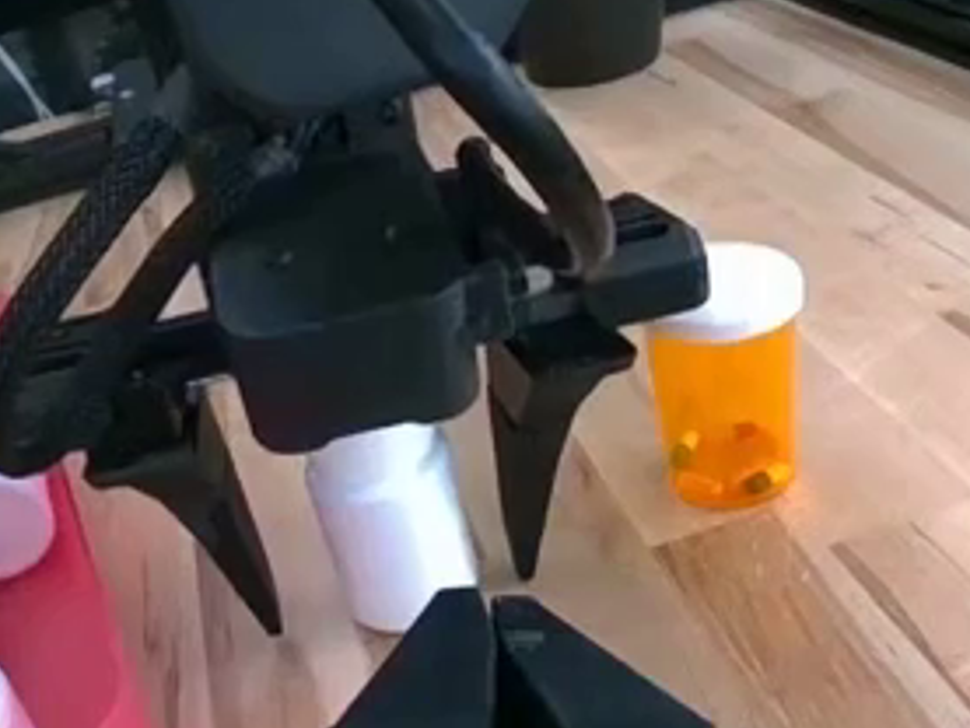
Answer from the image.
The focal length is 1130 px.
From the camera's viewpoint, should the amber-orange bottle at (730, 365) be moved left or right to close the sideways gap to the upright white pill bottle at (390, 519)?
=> left
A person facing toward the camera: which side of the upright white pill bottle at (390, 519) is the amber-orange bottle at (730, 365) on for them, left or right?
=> left
